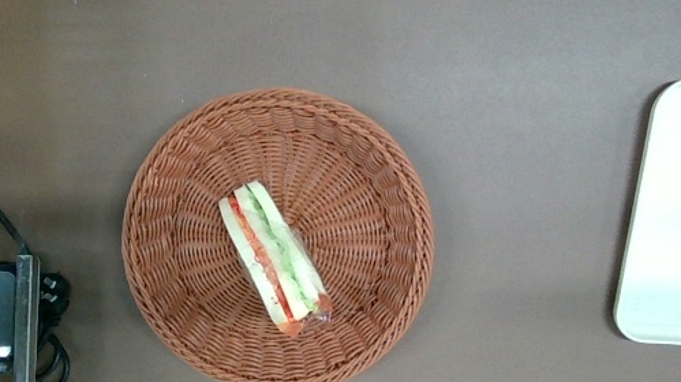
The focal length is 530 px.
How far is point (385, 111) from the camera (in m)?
0.520
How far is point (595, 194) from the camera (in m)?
0.529
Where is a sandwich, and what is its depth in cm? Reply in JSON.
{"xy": [272, 259], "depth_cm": 45.6}
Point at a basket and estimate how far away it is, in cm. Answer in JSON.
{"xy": [184, 317], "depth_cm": 53.8}
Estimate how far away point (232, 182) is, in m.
0.523
